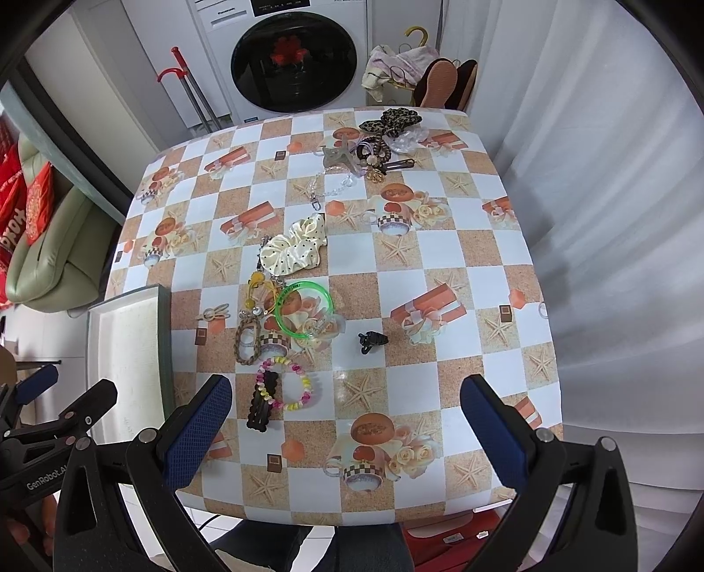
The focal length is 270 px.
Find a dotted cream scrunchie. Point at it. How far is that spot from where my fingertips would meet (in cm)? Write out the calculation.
Where the fingertips would meet: at (347, 375), depth ≈ 12.9 cm
Dotted cream scrunchie: at (291, 251), depth ≈ 33.9 cm
Ahead = object depth − fingertip depth = 33.9 − 12.9 = 21.0 cm
Right of the fingertips ≈ -6.9 cm
Down from the fingertips ≈ -9.9 cm
Distance = √(ahead² + right² + down²) = √(21.0² + (-6.9)² + (-9.9)²) = 24.2 cm
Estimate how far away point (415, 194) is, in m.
0.41
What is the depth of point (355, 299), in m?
0.36
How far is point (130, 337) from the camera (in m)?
0.35
